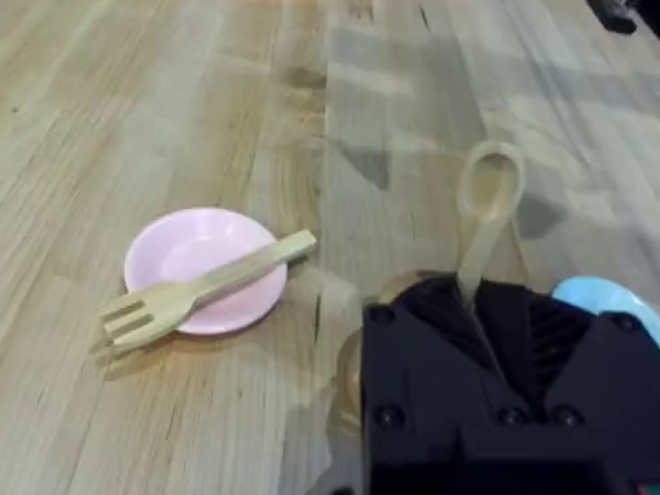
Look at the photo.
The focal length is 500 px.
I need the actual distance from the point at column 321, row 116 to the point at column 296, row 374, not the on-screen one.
214 mm.
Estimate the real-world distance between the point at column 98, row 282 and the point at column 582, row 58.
554 mm.
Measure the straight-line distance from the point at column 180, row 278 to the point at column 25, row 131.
145 mm.
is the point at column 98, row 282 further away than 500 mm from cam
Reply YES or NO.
NO.
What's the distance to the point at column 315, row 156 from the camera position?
349 mm.
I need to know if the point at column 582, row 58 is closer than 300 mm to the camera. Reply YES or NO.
NO.
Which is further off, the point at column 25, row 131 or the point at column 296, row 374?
The point at column 25, row 131.
